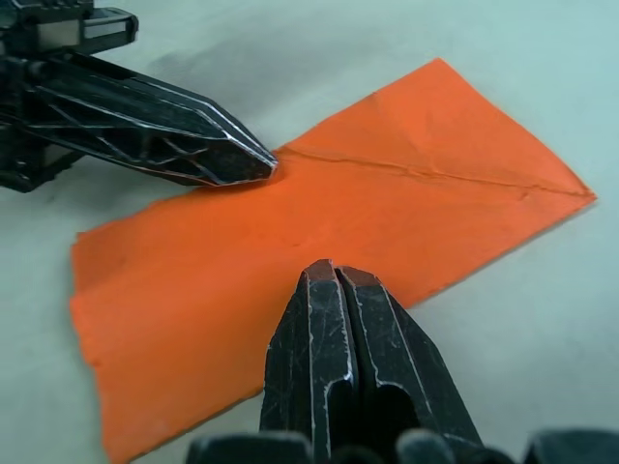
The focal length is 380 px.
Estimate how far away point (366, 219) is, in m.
0.115
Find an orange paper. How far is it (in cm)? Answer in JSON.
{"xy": [418, 184], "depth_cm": 11.7}
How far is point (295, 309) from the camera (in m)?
0.074
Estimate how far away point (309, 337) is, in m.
0.065
